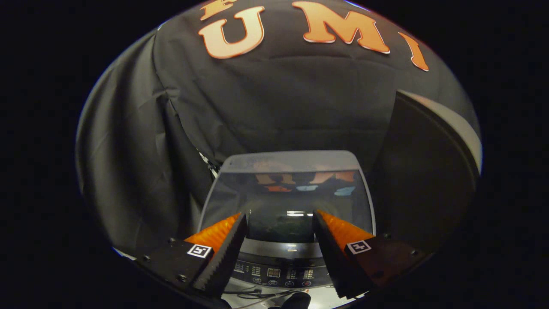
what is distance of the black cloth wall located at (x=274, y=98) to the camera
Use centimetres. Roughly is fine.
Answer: about 50 cm
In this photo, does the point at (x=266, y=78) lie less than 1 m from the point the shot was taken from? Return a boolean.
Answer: true
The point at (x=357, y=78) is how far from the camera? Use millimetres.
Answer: about 364 mm
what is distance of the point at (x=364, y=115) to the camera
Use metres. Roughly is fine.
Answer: about 0.46 m
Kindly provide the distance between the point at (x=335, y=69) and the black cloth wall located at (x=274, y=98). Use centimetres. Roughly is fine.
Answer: about 27 cm
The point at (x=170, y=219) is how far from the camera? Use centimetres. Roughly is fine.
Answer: about 54 cm
